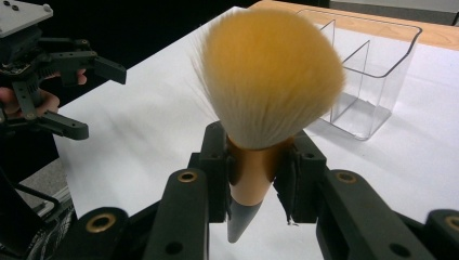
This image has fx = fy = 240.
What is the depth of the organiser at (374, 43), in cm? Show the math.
Actual size ≈ 11.8 cm
Opposite edges: (342, 129), (360, 18)
Apparent size = sqrt((360 - 342)^2 + (129 - 18)^2) = 112 px
Depth = focal length * actual size / apparent size = 240 * 11.8 / 112 = 25.3 cm
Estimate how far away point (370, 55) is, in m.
0.25
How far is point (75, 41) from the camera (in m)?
0.28
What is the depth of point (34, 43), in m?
0.24
